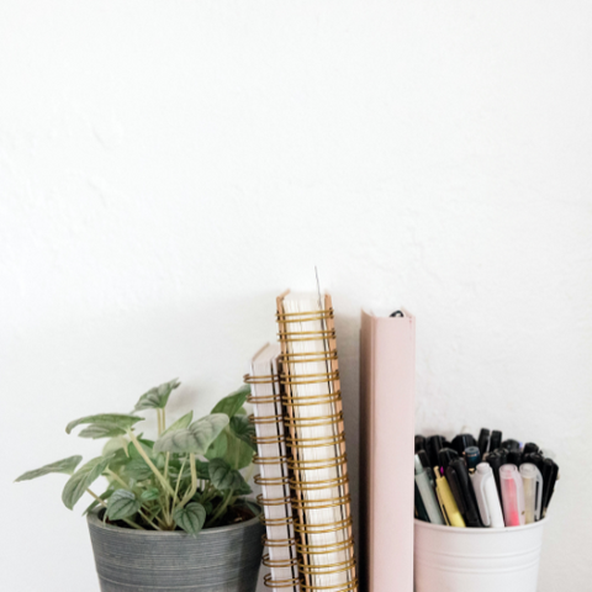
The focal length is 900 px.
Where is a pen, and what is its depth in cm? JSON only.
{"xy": [464, 492], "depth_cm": 60.5}
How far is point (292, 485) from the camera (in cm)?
60.3
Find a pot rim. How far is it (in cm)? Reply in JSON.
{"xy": [163, 533], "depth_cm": 59.7}
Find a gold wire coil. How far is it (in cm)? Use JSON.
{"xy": [318, 484], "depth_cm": 59.7}
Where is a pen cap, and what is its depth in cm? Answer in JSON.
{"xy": [512, 496], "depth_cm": 60.8}
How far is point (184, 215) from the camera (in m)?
0.729
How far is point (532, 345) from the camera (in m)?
0.713
